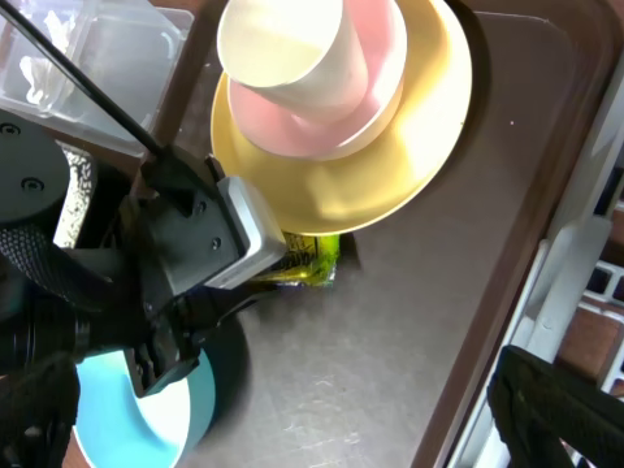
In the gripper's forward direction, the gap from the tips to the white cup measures eighteen centimetres.
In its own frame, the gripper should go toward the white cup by zero centimetres to the right and seven centimetres up.
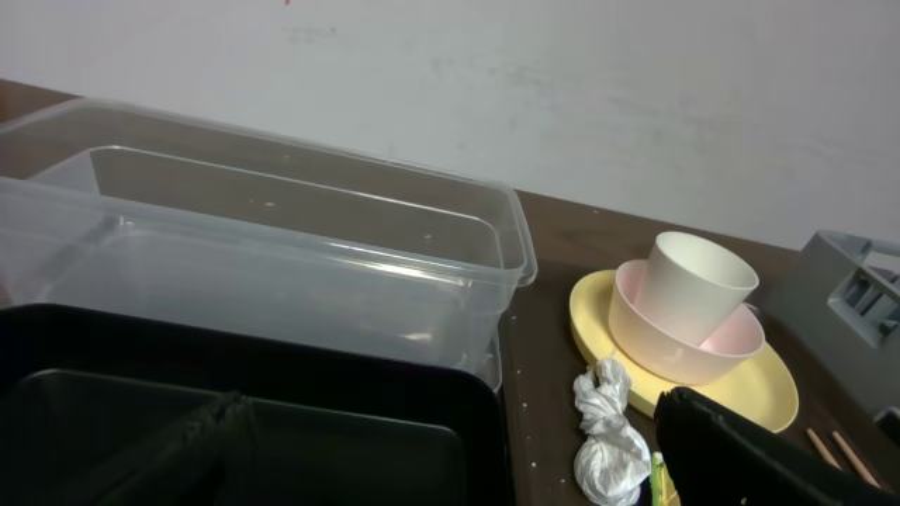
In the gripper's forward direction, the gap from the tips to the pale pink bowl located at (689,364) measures twenty centimetres.
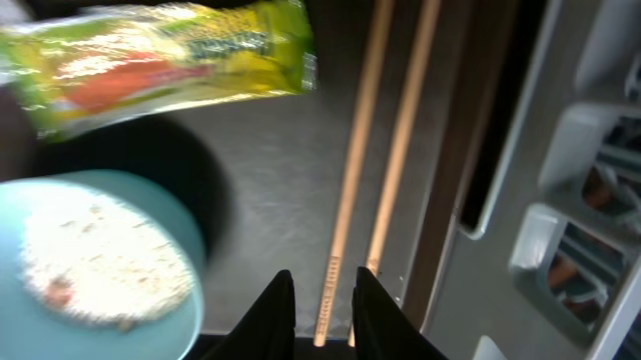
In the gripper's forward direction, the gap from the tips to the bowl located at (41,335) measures five centimetres.
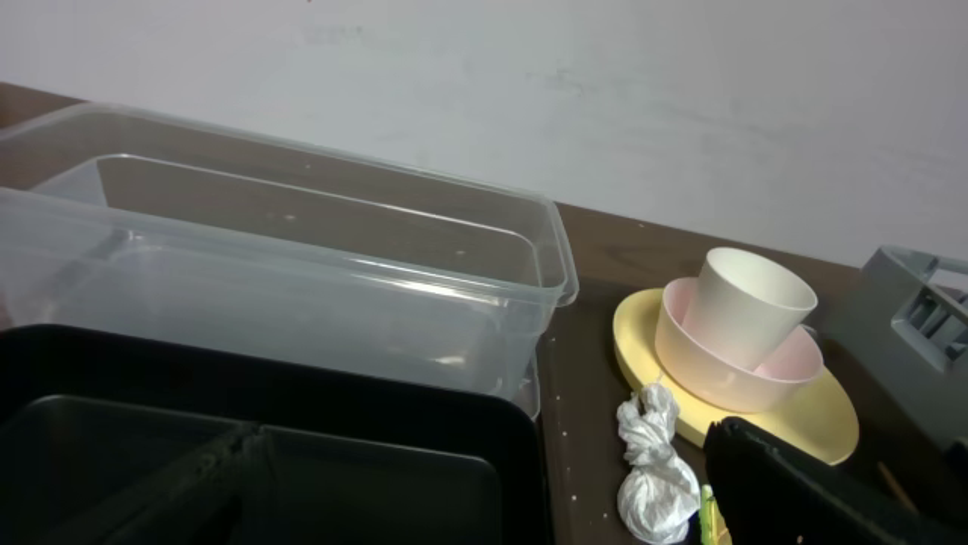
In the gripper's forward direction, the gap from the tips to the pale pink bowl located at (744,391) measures twenty centimetres.
